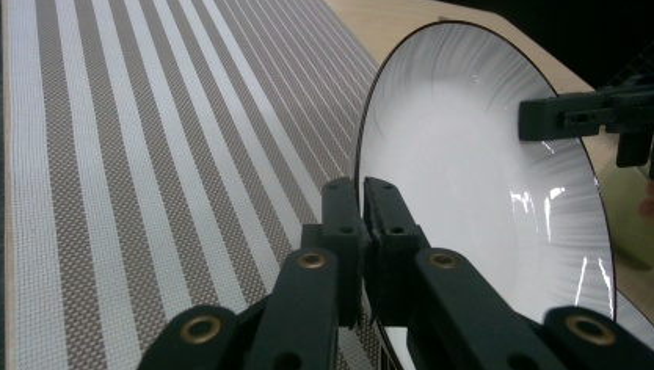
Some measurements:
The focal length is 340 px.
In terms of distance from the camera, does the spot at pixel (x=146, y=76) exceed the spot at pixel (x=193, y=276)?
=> Yes
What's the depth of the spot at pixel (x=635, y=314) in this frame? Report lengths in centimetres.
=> Around 25.7 cm
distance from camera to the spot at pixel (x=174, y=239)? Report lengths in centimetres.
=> Around 16.9 cm
